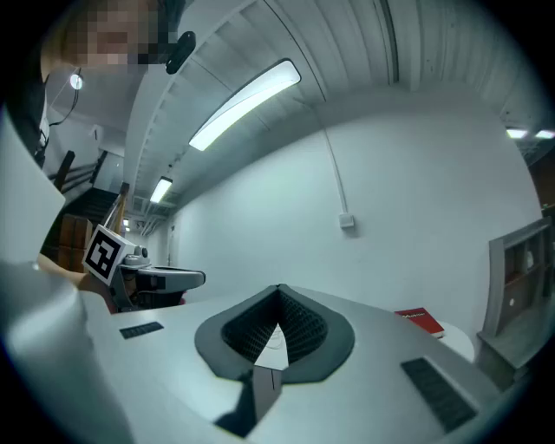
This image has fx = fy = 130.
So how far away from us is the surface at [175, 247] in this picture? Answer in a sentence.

The photo places the surface at [175, 247] at a depth of 2.34 metres.

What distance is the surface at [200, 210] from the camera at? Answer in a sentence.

The depth of the surface at [200, 210] is 1.90 metres.

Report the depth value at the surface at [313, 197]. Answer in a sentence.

The photo places the surface at [313, 197] at a depth of 0.95 metres.

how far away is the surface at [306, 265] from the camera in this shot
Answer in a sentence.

The distance from the camera to the surface at [306, 265] is 0.88 metres.

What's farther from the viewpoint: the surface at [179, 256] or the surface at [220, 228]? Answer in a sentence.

Ranking the surface at [179, 256] and the surface at [220, 228] by depth, the farther comes out as the surface at [179, 256].

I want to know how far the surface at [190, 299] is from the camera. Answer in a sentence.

The surface at [190, 299] appears at a camera distance of 1.73 metres.

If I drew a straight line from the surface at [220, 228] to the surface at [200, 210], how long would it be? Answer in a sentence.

A string stretched from the surface at [220, 228] to the surface at [200, 210] would measure 0.71 metres.

